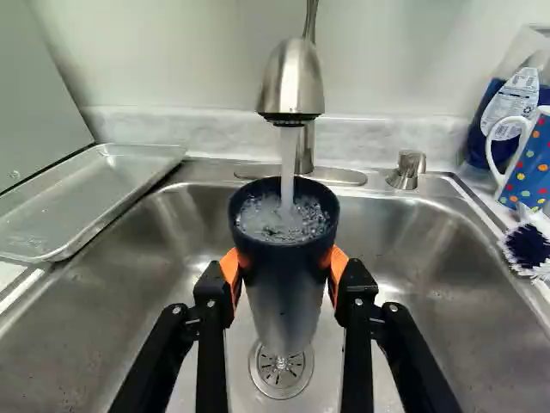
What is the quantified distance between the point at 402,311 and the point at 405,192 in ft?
1.018

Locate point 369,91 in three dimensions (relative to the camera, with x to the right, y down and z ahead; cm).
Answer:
(16.9, -24.1, 39.9)

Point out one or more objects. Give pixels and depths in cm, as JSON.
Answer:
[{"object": "sink", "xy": [408, 249], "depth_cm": 38.8}, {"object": "faucet", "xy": [292, 82], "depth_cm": 13.8}, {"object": "drain", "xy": [280, 372], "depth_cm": 35.1}]

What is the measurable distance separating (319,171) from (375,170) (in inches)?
4.92

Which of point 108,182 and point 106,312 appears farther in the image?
point 108,182

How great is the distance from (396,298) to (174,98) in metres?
0.636

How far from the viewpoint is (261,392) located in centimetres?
32.9

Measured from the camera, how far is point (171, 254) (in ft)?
1.401

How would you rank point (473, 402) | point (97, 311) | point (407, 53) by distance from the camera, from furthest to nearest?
1. point (407, 53)
2. point (97, 311)
3. point (473, 402)

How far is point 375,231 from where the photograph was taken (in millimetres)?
397

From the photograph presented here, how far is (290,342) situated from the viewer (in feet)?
0.583

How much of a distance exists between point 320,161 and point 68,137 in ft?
1.762

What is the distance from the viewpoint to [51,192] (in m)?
0.375

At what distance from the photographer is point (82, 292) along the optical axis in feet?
0.880

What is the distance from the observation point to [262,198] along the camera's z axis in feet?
0.496

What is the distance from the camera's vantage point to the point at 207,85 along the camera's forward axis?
42.9 cm

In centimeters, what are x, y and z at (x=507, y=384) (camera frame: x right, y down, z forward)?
(24.9, 18.7, 21.3)

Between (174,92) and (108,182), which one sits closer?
(108,182)
